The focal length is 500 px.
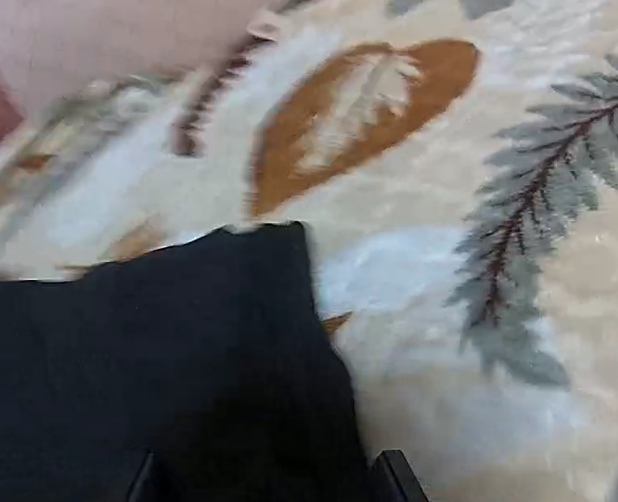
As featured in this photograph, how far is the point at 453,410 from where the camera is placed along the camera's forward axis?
0.452 feet

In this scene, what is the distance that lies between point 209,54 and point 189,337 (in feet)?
1.002

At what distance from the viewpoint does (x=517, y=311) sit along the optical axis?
0.491 ft

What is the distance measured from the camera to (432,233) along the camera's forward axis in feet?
0.604

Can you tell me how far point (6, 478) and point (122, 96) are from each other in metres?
0.356

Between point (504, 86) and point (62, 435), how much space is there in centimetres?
24.1

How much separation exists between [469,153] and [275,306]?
0.343 feet

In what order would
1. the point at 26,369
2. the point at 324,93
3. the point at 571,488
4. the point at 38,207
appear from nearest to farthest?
the point at 571,488
the point at 26,369
the point at 324,93
the point at 38,207

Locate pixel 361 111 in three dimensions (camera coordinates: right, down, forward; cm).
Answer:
(2.7, -7.2, 25.1)

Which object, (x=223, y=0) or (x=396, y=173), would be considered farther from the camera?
(x=223, y=0)

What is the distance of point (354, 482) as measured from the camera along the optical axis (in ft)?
0.420

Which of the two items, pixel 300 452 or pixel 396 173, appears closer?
pixel 300 452

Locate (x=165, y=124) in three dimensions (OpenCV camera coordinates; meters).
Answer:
(-0.101, -0.094, 0.344)

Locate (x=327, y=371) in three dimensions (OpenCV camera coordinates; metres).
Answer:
(0.006, 0.038, 0.155)

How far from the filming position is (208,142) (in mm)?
296

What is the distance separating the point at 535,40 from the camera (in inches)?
9.27

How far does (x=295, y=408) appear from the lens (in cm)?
14.5

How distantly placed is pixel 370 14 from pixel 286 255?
0.216m

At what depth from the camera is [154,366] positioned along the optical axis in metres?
0.161

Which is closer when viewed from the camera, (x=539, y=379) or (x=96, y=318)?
(x=539, y=379)

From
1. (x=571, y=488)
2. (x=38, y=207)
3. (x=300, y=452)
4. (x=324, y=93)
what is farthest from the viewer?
(x=38, y=207)

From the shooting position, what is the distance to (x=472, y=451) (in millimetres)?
127

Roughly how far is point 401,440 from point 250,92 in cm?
24.6
